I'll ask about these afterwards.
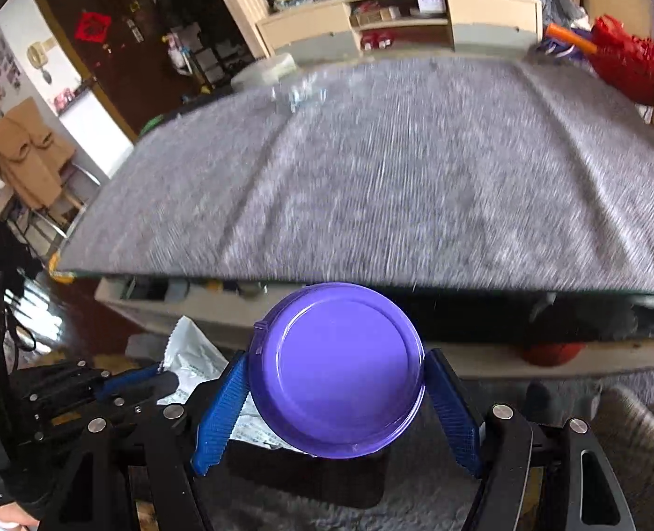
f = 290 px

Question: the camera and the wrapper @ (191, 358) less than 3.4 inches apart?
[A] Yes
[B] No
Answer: [B]

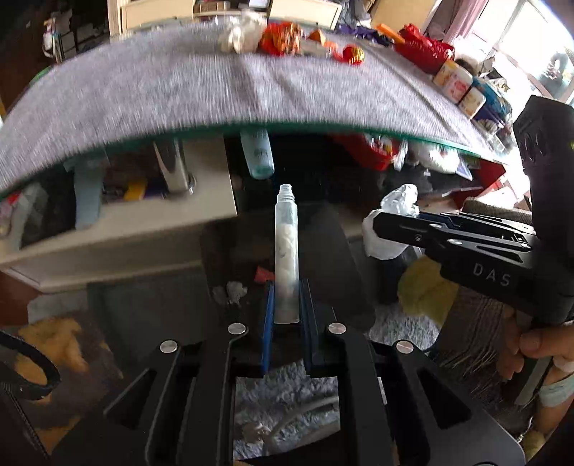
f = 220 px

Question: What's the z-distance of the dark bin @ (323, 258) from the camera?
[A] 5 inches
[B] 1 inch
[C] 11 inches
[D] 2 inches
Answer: [C]

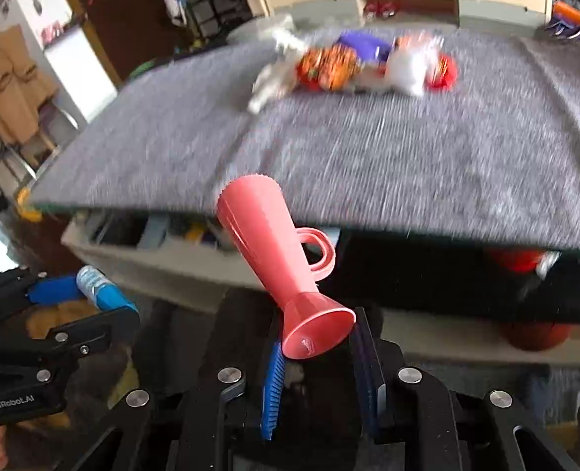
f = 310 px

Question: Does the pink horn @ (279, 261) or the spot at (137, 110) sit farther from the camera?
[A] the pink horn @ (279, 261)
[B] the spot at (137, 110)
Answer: [B]

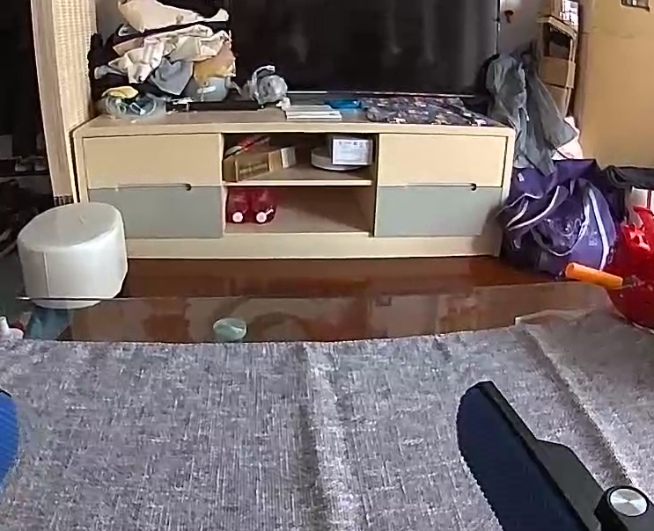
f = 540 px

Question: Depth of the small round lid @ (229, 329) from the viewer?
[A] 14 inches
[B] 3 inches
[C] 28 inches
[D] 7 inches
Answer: [C]

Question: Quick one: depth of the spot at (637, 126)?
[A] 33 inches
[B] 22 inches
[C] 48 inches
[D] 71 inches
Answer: [D]

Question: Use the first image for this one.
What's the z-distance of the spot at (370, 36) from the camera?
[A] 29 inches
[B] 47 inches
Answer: [B]

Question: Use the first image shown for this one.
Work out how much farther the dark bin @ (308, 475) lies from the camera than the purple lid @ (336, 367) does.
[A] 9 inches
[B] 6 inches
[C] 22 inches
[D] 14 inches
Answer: [B]

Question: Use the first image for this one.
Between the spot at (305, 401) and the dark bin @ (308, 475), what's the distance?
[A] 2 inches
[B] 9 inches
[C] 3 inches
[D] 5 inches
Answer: [B]

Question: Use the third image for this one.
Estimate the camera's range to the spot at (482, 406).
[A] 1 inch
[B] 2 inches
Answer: [B]

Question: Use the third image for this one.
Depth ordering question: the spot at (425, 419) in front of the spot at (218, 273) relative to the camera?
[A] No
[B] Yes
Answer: [B]

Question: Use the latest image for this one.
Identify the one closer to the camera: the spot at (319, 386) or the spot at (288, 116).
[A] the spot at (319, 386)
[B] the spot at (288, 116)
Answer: [A]

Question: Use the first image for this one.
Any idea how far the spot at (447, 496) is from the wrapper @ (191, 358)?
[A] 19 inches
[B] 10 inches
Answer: [A]

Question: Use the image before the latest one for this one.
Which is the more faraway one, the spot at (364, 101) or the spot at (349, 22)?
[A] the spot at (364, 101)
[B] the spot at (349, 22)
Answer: [B]

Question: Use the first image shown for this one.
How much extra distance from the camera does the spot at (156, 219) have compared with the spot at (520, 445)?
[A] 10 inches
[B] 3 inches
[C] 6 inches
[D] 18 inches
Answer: [A]

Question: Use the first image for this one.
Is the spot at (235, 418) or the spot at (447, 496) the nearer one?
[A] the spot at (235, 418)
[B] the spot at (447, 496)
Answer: [A]

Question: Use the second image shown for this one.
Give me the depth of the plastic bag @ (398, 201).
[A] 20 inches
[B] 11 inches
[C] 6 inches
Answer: [C]

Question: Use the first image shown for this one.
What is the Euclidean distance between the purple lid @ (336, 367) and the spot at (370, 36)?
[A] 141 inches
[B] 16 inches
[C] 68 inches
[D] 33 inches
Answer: [C]

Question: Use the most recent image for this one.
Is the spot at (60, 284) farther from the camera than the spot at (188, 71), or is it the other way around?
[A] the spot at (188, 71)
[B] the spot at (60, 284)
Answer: [A]

